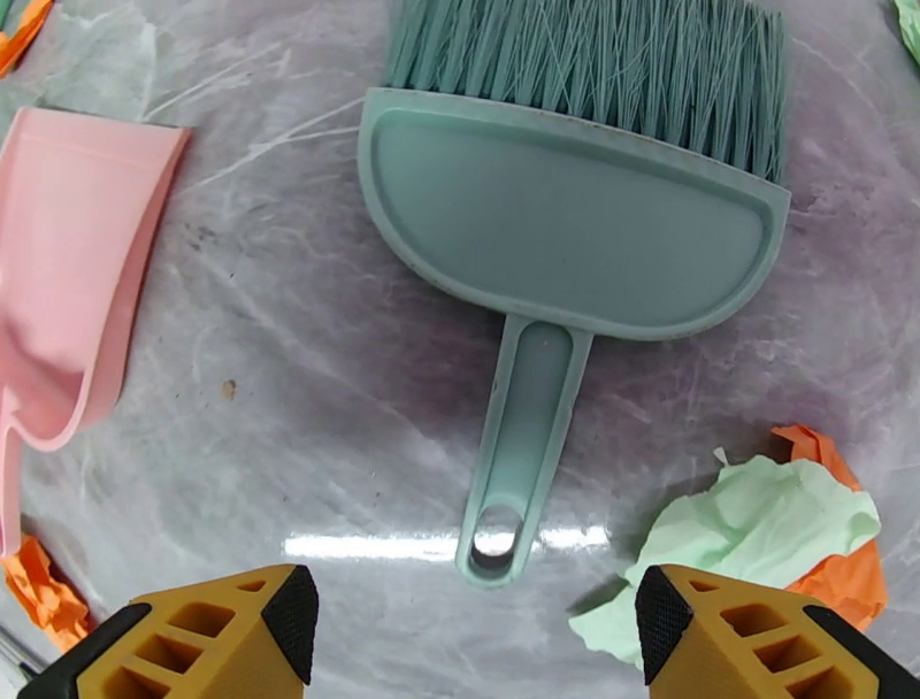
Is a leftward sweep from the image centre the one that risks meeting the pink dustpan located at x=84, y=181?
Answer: Yes.
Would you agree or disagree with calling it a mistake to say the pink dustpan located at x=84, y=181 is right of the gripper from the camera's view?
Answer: Agree.
